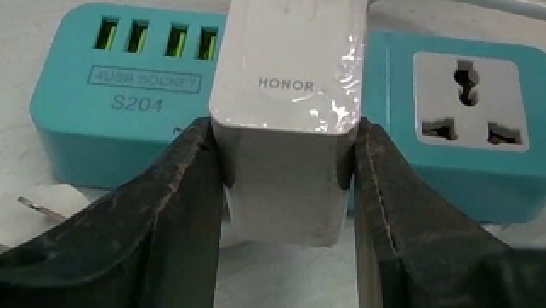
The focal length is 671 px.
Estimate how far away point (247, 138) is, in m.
0.124
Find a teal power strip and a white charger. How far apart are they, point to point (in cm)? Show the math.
Teal power strip: at (465, 99), depth ≈ 20.8 cm
White charger: at (290, 82), depth ≈ 12.7 cm
Gap across the image ≈ 5.2 cm
Depth gap = 20.8 − 12.7 = 8.1 cm
Straight-line distance = √(gap across the image² + depth gap²) = √(5.2² + 8.1²) = 9.6 cm
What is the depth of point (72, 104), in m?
0.190
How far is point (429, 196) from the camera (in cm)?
9.8
